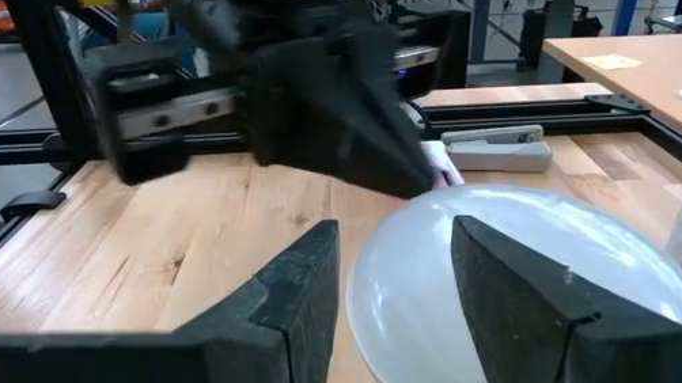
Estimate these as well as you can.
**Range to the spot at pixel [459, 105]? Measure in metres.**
0.588

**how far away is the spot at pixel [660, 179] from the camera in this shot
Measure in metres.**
0.447

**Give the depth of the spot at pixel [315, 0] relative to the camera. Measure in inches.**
7.5

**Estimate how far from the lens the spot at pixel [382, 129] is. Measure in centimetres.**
16.7

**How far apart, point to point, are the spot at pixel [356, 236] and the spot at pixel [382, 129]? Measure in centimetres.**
24.4

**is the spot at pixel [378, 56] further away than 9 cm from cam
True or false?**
True

